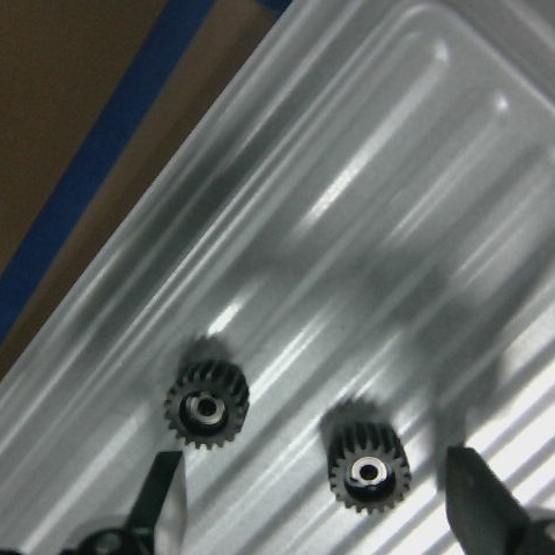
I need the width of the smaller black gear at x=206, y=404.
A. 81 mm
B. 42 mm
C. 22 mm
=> C.
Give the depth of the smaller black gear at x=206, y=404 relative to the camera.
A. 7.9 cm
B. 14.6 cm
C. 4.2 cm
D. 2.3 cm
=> B.
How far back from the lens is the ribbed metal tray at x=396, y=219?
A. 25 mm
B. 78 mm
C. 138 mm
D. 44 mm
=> C.
